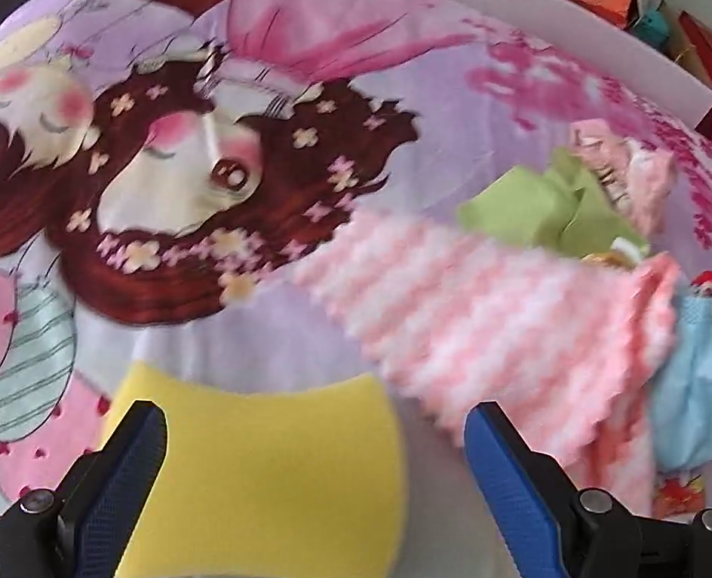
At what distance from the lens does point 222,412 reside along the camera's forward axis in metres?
0.138

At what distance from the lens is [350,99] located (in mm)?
264

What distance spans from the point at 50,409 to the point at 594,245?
0.885 feet

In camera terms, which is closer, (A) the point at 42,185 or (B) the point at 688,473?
(B) the point at 688,473

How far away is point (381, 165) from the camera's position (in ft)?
0.788

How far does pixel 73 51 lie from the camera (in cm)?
22.6

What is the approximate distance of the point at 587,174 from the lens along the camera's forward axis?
0.265 meters

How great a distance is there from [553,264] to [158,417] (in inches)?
6.51

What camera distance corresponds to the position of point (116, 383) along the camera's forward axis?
6.45 inches

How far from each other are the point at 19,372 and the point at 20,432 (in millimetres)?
26

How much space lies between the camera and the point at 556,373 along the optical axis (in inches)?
6.60

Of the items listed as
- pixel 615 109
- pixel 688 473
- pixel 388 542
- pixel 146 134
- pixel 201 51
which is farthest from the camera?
pixel 615 109

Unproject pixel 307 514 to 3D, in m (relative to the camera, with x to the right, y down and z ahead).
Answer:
(-0.014, 0.069, 0.129)

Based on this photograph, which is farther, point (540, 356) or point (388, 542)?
point (540, 356)

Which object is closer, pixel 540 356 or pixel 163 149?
pixel 540 356

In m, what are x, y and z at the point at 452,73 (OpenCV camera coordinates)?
(0.071, -0.151, 0.299)

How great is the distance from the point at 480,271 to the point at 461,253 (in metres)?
0.011

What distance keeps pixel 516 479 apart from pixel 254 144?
0.673 feet

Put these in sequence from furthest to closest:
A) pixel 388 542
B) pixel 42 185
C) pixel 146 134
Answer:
pixel 146 134
pixel 42 185
pixel 388 542

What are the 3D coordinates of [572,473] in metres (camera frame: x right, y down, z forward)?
(0.088, 0.073, 0.160)

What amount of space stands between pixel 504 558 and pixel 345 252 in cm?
14.7

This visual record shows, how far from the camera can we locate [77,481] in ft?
0.235

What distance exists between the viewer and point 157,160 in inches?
8.54
